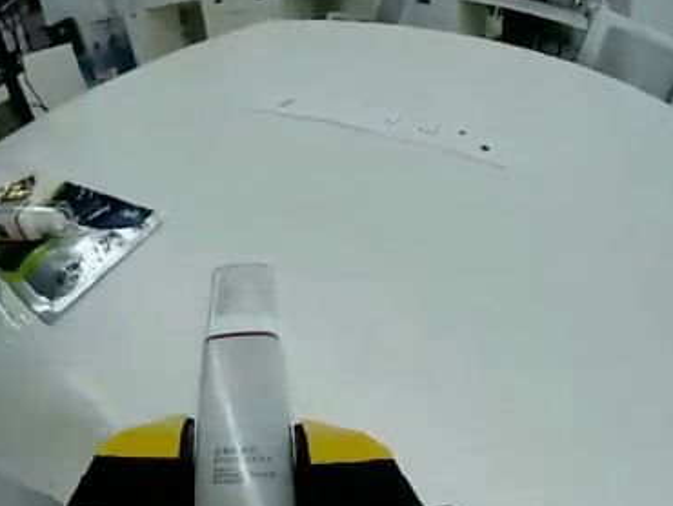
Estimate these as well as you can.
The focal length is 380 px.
Using depth, how far is pixel (364, 414) from pixel (341, 190)? Use a full sentence.
=> The distance separating pixel (364, 414) and pixel (341, 190) is roughly 6.7 inches.
How far is pixel (302, 304) from pixel (270, 66)? Use a full sentence.
=> The real-world distance between pixel (302, 304) and pixel (270, 66) is approximately 18.9 inches.
quick check: pixel (508, 359) or pixel (341, 190) closer to cam? Use a full sentence.
=> Pixel (508, 359) and pixel (341, 190) differ in depth, and the closer of them is pixel (508, 359).
